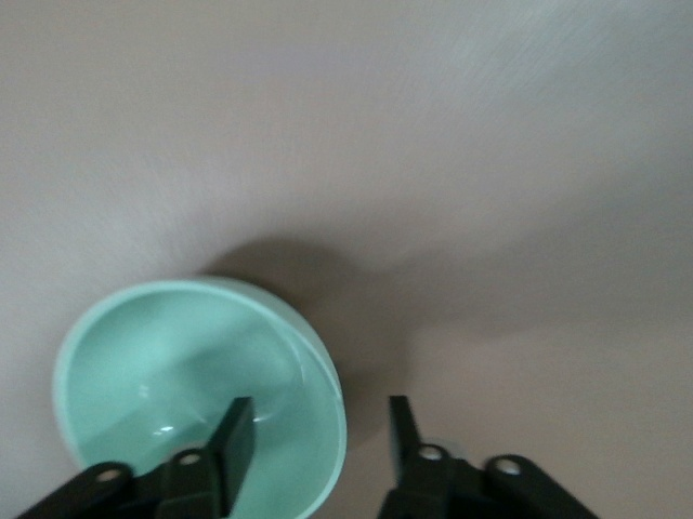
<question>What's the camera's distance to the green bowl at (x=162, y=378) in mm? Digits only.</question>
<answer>206</answer>
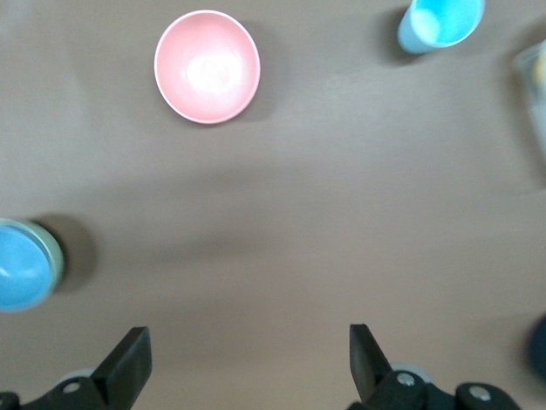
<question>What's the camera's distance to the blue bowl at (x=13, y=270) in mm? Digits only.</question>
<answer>524</answer>
